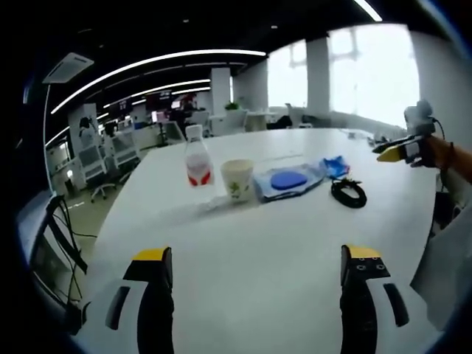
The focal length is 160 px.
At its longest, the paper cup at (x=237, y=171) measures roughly 9.7 centimetres.
